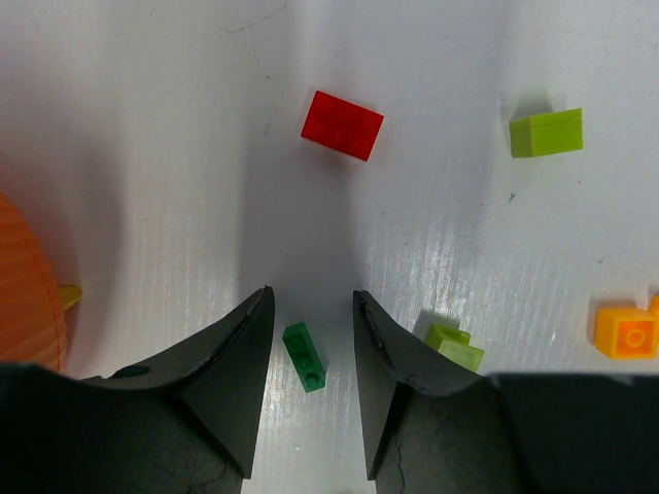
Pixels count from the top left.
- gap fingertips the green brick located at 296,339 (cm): 1.7
